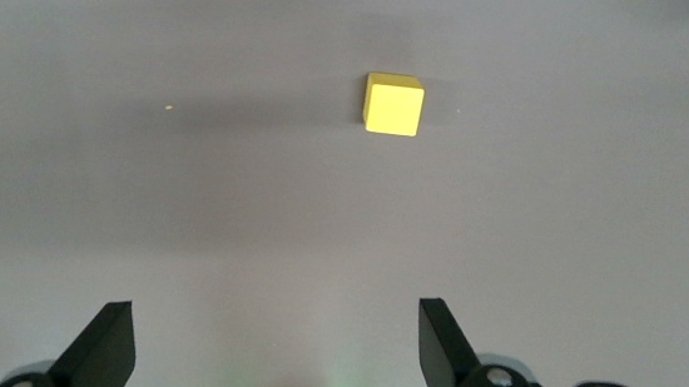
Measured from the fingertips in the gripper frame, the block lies 0.096 meters to the right, 0.050 meters up and 0.320 meters forward.
